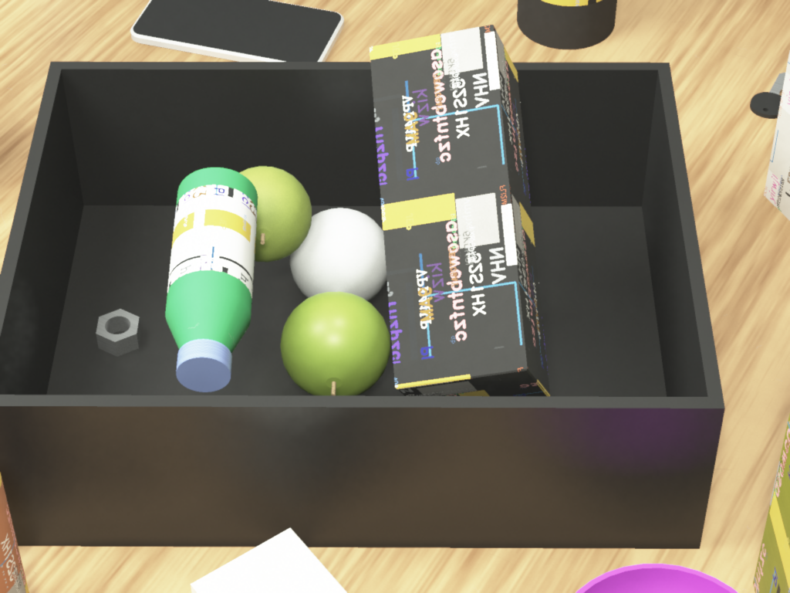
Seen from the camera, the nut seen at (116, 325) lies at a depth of 1.168 metres.
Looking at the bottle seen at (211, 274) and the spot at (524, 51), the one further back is the spot at (524, 51).
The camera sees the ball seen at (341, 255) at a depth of 1.139 metres.
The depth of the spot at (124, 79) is 1.182 metres.
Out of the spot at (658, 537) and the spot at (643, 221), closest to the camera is the spot at (658, 537).
